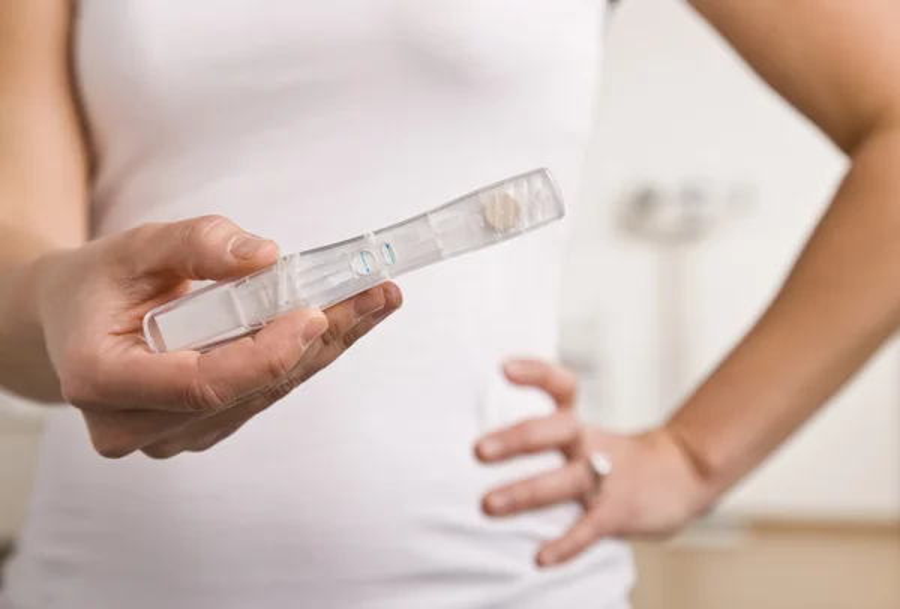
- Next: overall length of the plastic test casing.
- approximately 14.0 centimeters
